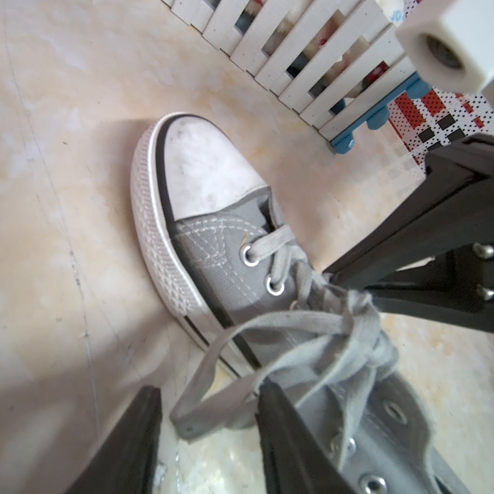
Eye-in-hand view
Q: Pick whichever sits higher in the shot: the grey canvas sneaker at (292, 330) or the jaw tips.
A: The grey canvas sneaker at (292, 330)
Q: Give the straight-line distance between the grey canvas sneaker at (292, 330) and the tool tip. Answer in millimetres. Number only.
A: 40
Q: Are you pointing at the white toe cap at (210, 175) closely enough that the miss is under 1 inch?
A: Nope
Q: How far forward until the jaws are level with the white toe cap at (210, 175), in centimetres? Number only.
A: 6.2
